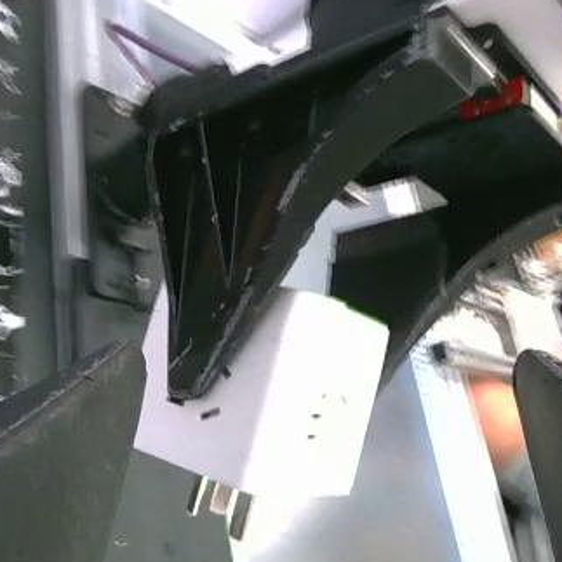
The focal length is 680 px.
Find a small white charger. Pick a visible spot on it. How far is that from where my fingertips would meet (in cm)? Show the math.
Where the fingertips would meet: pixel (329, 362), depth ≈ 14.9 cm
Small white charger: pixel (279, 428), depth ≈ 19.2 cm
Forward = object depth − fingertip depth = 19.2 − 14.9 = 4.3 cm
Right of the fingertips ≈ -1.5 cm
Down from the fingertips ≈ 2.5 cm
Total distance = √(forward² + right² + down²) = √(4.3² + (-1.5)² + 2.5²) = 5.2 cm
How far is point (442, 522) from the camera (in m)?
0.755
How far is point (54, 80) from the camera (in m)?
0.566
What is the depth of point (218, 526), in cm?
51.1
